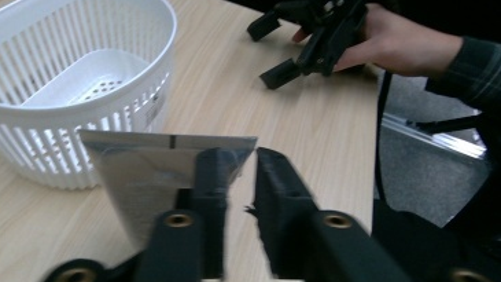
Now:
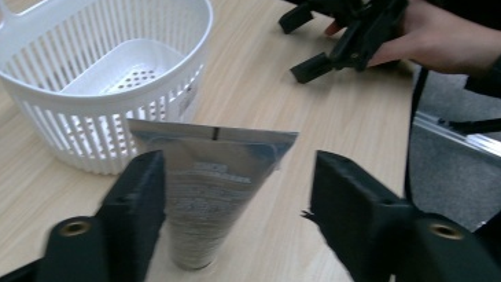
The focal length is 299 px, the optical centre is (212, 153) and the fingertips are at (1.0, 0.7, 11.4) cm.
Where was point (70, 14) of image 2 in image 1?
[29, 24]
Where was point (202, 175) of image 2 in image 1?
[163, 185]
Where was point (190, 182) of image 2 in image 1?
[151, 193]
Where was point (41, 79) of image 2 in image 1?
[0, 93]
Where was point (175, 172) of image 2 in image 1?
[134, 184]
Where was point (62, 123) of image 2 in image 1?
[20, 137]
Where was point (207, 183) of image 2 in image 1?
[170, 194]
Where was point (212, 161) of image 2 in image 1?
[171, 170]
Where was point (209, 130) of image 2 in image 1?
[165, 138]
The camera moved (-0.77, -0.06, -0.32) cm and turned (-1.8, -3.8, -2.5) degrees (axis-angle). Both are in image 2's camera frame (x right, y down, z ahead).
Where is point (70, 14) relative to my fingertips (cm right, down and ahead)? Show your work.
In image 1: (29, 24)
Lens distortion: small, but there's too little parallax to triangulate reliably
Depth ~ 22.9 cm
Right of the camera = (x - centre x) * depth / focal length = (70 - 212) * 22.9 / 299 = -10.9 cm
Down from the camera = (y - centre y) * depth / focal length = (14 - 153) * 22.9 / 299 = -10.6 cm
From the fingertips = (right, down, depth) - fingertips = (-10.9, -10.6, 22.9) - (1.0, 0.7, 11.4) = (-11.9, -11.3, 11.5) cm
Between the fingers? no
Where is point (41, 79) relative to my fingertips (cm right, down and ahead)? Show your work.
In image 1: (0, 93)
Lens distortion: small, but there's too little parallax to triangulate reliably
Depth ~ 23.0 cm
Right of the camera = (x - centre x) * depth / focal length = (41 - 212) * 23.0 / 299 = -13.2 cm
Down from the camera = (y - centre y) * depth / focal length = (79 - 153) * 23.0 / 299 = -5.7 cm
From the fingertips = (right, down, depth) - fingertips = (-13.2, -5.7, 23.0) - (1.0, 0.7, 11.4) = (-14.2, -6.4, 11.6) cm
Between the fingers? no
